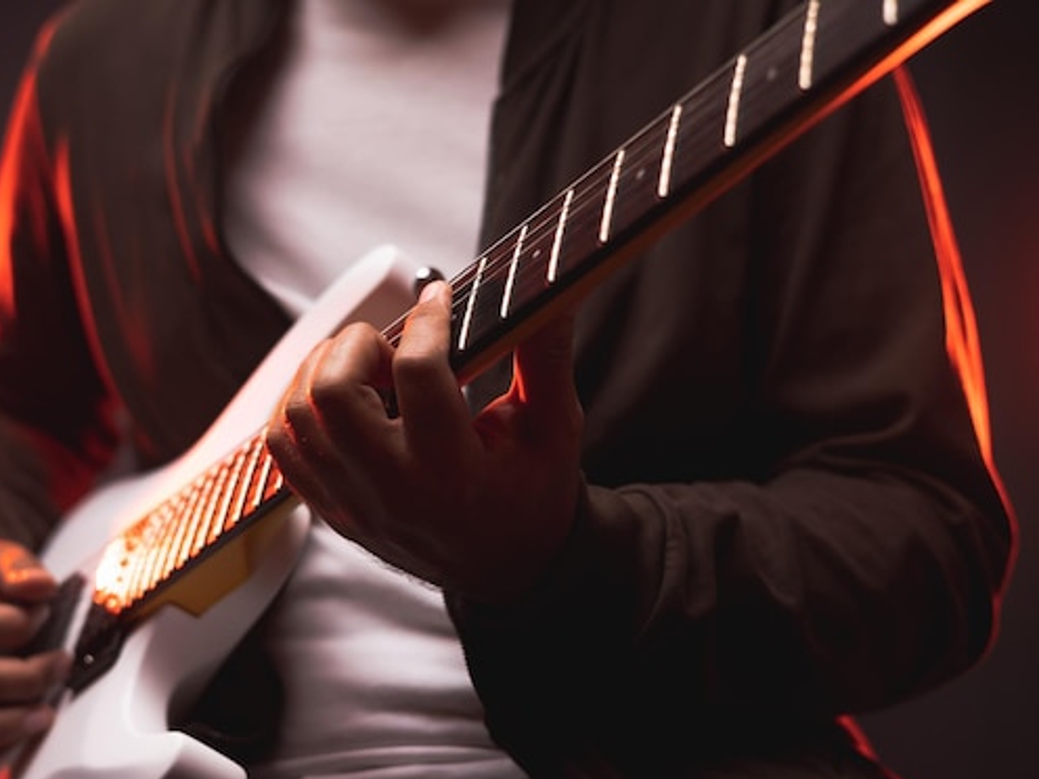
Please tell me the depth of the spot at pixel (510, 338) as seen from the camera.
Estimated at 116 cm.
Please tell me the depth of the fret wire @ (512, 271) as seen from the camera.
Estimated at 118 cm.
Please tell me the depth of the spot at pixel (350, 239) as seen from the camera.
Estimated at 162 cm.
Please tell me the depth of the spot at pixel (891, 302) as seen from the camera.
Estimated at 140 cm.
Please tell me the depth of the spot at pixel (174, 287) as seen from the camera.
Estimated at 162 cm.
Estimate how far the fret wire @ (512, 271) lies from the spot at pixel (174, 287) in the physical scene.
Approximately 49 cm.
